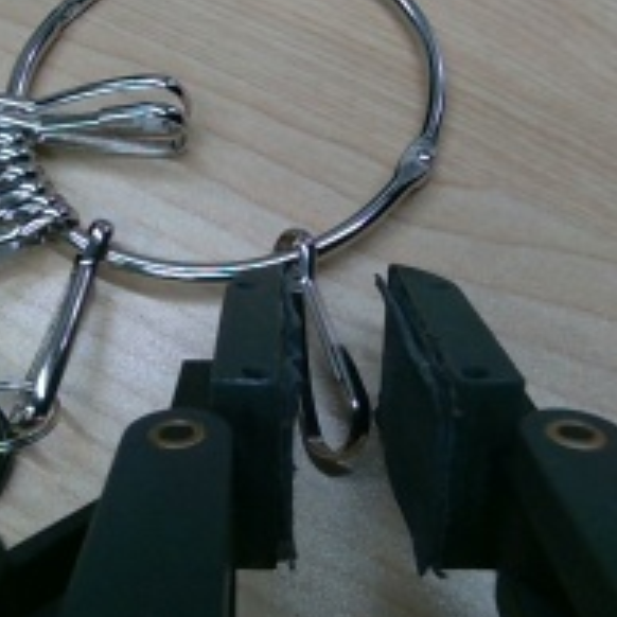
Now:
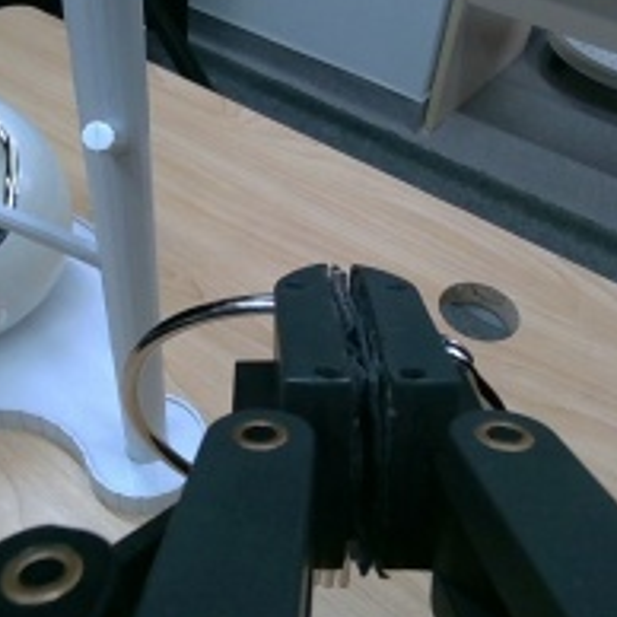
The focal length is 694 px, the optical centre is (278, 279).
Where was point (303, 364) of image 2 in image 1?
on the gripper
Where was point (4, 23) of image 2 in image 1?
out of view
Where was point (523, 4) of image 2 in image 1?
out of view
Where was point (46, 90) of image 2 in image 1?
out of view
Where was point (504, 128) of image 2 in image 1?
out of view
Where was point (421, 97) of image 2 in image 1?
out of view
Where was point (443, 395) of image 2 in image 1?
on the gripper
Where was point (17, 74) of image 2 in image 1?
out of view
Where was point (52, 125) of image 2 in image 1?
out of view
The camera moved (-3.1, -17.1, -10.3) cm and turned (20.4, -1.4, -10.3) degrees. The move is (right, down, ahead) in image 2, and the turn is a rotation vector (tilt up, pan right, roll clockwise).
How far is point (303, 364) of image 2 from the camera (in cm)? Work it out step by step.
Same point in image 1: it moves with the camera, so can't triangulate
Depth by eye: about 8.4 cm
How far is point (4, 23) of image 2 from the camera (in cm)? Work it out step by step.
Same point in image 1: out of view, so can't triangulate
Depth by eye: about 65.1 cm
